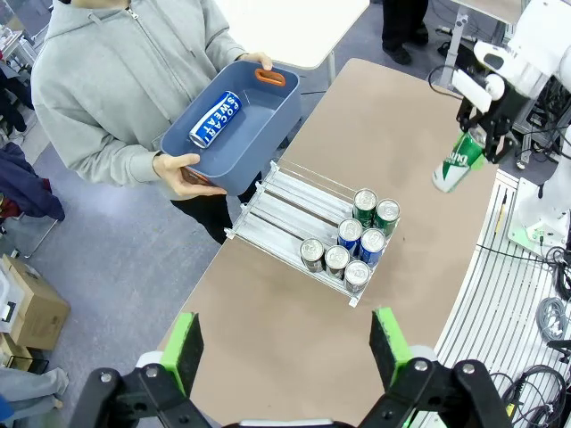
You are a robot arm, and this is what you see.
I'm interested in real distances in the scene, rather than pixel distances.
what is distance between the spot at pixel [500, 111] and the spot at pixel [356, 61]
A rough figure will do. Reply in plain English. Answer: Just about 753 millimeters.
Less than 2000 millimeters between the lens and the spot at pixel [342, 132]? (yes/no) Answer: Yes
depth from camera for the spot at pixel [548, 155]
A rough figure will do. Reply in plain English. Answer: Approximately 1672 millimeters.
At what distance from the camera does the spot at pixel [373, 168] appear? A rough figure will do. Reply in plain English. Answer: Estimated at 861 millimeters.
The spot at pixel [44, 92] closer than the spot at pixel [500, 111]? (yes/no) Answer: No
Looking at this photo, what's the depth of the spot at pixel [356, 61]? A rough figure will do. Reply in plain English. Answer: I'd say 1040 millimeters.
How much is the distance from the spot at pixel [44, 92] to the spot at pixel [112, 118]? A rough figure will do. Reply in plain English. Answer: Best guess: 168 millimeters.
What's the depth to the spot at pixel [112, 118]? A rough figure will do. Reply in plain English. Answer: Approximately 589 millimeters.
